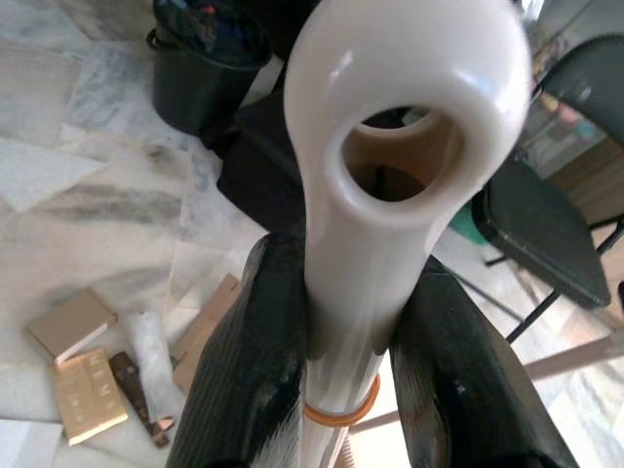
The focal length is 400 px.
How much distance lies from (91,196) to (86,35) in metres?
0.510

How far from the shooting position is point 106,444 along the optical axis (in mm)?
651

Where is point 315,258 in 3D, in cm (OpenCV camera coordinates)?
(-0.1, 0.4, 6.9)

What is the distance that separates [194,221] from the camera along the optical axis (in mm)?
936

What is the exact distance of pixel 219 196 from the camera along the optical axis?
1004mm

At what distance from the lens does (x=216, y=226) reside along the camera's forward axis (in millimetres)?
956

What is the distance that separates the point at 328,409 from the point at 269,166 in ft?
2.607

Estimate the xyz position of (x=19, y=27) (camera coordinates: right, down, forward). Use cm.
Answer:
(-73.4, -50.2, 96.9)

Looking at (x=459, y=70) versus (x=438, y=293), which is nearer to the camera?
(x=459, y=70)

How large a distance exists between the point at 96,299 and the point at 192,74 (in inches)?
20.63

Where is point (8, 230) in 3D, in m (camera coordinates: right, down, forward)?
(-0.602, -0.005, 0.764)

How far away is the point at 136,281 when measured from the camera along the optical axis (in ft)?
2.678

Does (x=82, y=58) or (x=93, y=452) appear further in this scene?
(x=82, y=58)

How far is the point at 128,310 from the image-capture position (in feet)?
2.562

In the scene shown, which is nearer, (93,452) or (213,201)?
(93,452)

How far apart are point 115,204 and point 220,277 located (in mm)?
282

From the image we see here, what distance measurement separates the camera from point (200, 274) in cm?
88.2

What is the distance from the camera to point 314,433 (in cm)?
11.2

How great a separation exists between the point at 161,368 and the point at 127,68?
809 mm

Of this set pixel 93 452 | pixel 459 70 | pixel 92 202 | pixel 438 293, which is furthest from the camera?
pixel 92 202

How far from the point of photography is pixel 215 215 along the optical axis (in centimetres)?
97.1

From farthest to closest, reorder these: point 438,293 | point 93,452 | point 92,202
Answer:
point 92,202, point 93,452, point 438,293
